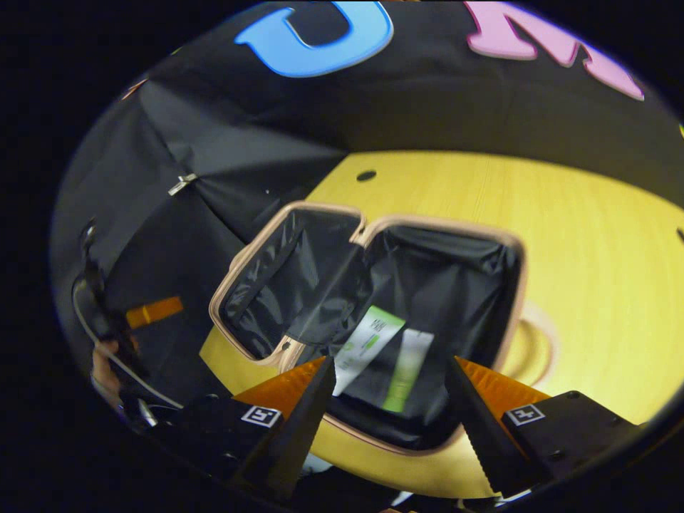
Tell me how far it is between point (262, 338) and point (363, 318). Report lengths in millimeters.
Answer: 174
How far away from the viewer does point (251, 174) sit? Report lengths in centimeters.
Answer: 67
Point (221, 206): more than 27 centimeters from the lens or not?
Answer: yes
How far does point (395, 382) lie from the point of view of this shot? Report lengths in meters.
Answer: 0.24
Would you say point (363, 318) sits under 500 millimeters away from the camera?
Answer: yes
